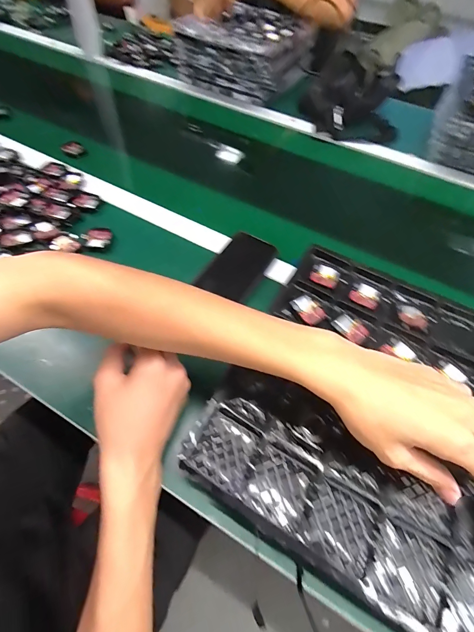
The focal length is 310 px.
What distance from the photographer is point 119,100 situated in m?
0.943

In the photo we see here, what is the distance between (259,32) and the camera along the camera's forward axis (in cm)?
75.3

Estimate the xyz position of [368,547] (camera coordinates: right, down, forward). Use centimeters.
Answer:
(11.3, 19.9, 26.7)

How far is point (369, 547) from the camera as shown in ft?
0.876

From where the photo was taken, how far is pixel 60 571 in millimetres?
409

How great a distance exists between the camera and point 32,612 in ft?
1.217

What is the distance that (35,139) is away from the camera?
650mm

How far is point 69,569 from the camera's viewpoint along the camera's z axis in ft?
1.356

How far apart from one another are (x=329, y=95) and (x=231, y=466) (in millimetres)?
781

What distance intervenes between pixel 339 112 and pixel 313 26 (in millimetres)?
288

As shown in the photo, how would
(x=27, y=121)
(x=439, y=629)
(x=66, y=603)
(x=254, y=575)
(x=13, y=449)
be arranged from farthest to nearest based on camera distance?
1. (x=254, y=575)
2. (x=27, y=121)
3. (x=13, y=449)
4. (x=66, y=603)
5. (x=439, y=629)

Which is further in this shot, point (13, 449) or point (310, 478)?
point (13, 449)

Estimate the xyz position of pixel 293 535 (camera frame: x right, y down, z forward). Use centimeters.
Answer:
(4.8, 18.4, 26.0)

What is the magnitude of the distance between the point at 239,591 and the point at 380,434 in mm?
848

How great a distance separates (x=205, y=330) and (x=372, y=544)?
0.234 m

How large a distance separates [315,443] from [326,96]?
744mm

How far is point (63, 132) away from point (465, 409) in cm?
82.4

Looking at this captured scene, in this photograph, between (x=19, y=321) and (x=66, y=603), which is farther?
(x=66, y=603)

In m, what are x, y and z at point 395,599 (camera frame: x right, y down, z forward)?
(0.127, 0.227, 0.249)

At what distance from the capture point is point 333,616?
78.4 centimetres

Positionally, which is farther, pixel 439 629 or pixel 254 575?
pixel 254 575

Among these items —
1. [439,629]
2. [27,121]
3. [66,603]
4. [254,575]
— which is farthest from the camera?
[254,575]

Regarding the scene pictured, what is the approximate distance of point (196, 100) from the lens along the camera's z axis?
833 millimetres
